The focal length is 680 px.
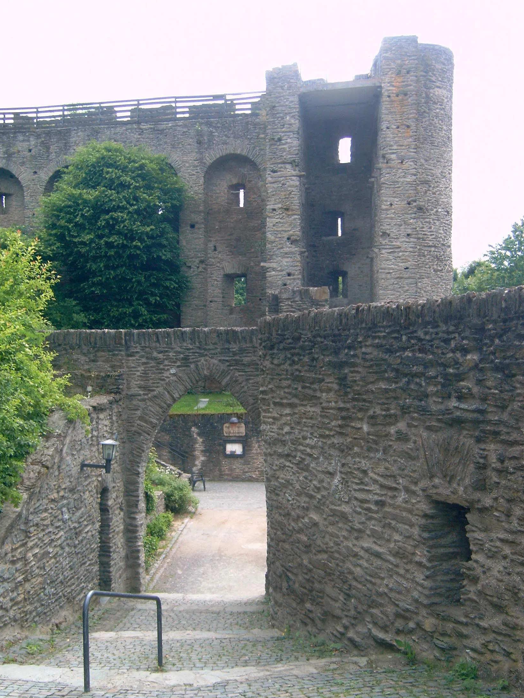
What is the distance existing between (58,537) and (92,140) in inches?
857

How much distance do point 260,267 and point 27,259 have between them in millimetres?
16914

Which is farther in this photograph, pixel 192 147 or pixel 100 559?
pixel 192 147

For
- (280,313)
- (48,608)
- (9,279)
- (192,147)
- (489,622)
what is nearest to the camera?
(489,622)

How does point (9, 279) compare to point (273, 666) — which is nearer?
point (273, 666)

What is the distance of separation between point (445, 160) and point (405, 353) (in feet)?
51.6

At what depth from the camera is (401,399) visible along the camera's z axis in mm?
5847

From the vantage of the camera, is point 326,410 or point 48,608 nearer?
point 326,410

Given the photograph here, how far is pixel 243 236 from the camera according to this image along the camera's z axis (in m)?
28.1

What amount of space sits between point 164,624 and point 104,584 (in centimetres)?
230

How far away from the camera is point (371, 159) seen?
2339cm

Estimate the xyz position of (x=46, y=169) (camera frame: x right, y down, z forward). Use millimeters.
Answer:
(-9257, -7712, 29347)

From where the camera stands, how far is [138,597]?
23.5 ft

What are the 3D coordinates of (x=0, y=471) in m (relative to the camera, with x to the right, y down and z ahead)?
(-2.92, 1.37, 7.64)

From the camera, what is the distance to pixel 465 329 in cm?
501

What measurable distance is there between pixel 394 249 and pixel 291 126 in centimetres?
494

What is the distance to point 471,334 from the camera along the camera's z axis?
4.94 metres

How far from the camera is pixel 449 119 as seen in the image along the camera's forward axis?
20.0 meters

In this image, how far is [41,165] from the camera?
29.4 m

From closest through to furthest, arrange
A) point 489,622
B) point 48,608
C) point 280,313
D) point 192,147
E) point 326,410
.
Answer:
1. point 489,622
2. point 326,410
3. point 48,608
4. point 280,313
5. point 192,147

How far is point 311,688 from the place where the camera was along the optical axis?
532cm

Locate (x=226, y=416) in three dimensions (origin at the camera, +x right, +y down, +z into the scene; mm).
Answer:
(-1292, 2468, 24957)

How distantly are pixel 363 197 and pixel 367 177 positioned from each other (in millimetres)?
703
